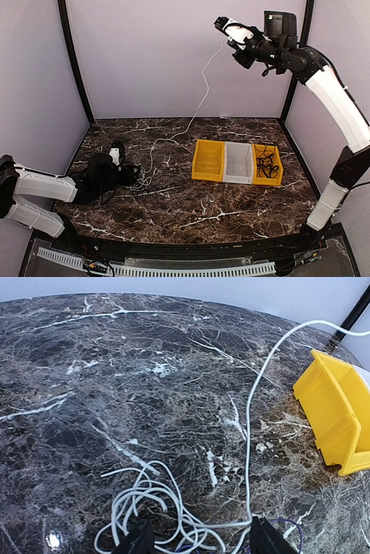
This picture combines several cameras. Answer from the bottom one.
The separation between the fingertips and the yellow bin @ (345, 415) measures 227 millimetres.
